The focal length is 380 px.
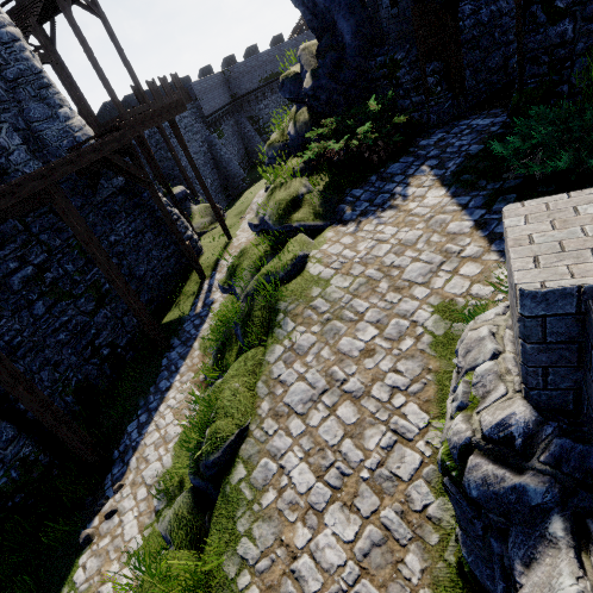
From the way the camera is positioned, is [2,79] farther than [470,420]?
Yes

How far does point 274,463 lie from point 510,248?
406 centimetres

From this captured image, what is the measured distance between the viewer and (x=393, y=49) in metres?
10.3

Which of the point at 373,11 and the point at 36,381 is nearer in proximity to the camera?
the point at 36,381

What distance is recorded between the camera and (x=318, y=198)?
9.63 m

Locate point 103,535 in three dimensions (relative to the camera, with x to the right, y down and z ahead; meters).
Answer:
(-3.62, 4.48, 6.79)

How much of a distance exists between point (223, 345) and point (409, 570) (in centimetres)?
573

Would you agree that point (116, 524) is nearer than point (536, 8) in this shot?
Yes

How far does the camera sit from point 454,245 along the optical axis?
6.38m

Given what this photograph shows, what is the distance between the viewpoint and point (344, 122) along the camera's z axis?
410 inches

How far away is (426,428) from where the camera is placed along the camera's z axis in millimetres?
4579

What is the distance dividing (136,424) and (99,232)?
7.39m

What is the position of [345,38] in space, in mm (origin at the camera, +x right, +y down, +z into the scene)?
(1358, -7141, 11030)

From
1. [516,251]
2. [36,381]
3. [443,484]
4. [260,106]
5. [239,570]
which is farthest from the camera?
[260,106]

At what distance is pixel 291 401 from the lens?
5.62 metres

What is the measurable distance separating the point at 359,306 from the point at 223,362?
328cm

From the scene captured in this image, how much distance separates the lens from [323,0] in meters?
11.3

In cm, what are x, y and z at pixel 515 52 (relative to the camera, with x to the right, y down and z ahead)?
(606, -674, 1117)

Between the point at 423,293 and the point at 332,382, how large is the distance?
6.54 ft

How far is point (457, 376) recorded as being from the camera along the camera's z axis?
10.5 feet

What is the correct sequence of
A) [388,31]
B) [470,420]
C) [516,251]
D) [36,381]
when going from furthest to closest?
[388,31]
[36,381]
[470,420]
[516,251]

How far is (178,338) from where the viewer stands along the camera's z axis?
12107 millimetres

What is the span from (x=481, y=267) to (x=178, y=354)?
8.72 metres
